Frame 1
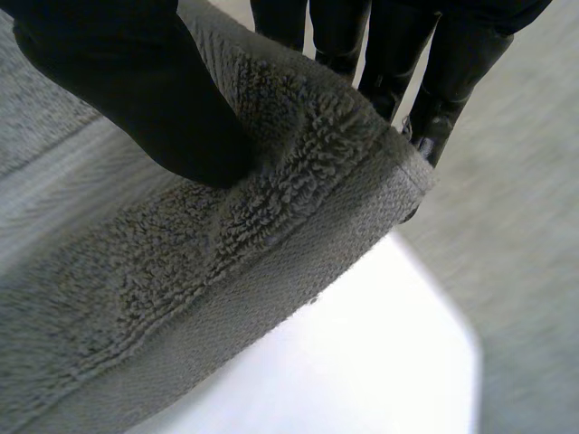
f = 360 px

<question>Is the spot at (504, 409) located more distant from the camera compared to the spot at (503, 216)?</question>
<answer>yes</answer>
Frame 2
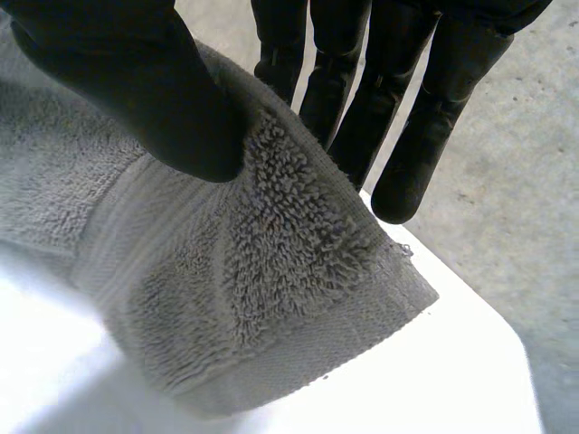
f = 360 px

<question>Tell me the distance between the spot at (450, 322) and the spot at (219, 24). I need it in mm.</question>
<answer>687 millimetres</answer>
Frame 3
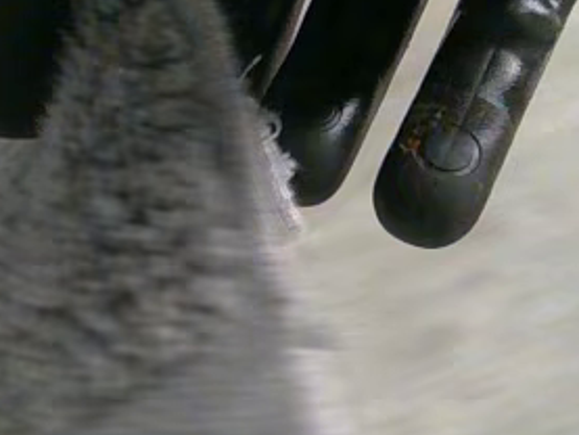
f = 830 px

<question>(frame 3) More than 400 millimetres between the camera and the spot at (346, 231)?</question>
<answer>yes</answer>
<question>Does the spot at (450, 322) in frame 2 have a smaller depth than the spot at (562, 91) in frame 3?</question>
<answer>yes</answer>
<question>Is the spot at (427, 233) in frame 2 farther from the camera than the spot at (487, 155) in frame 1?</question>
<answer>yes</answer>
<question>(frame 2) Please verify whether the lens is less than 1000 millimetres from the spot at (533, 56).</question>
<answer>yes</answer>
